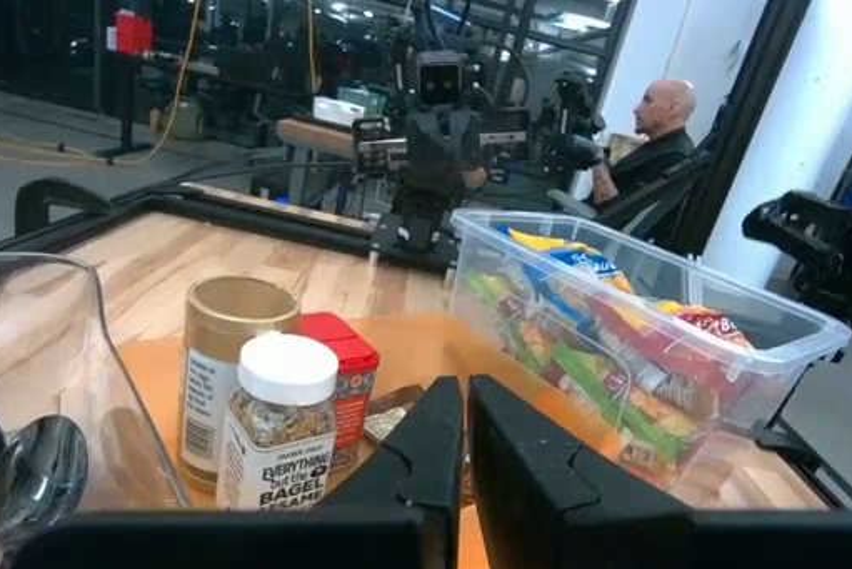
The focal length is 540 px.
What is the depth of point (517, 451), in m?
0.072
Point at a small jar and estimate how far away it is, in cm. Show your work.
Pixel: (280, 411)
Opposite edges: (226, 418), (334, 429)
Size in the image = sqrt((334 - 226)^2 + (429 - 418)^2) = 109 px
Actual size ≈ 5.0 cm
Depth = focal length * actual size / size in the image = 540 * 5.0 / 109 = 24.8 cm
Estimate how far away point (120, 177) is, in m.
3.462
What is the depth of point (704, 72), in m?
4.037
